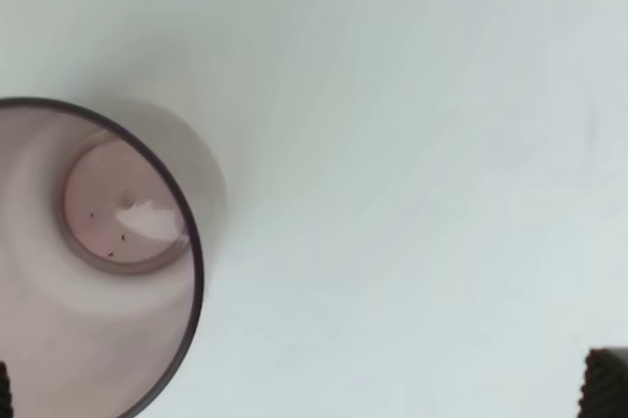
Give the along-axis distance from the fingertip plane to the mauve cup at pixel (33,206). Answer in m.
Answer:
That'd be 0.110 meters.
